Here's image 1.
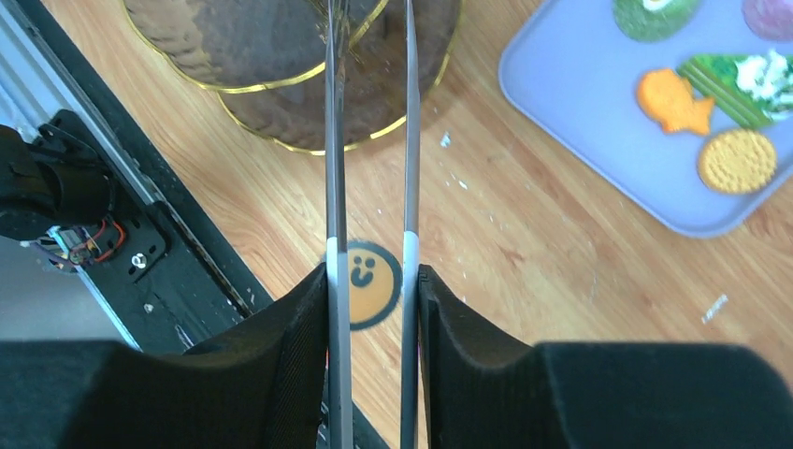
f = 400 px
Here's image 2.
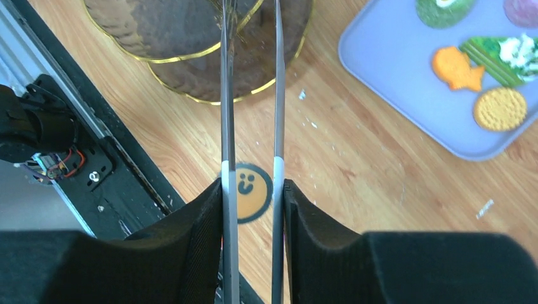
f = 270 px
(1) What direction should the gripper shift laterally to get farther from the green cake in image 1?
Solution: left
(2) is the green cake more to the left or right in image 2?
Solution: right
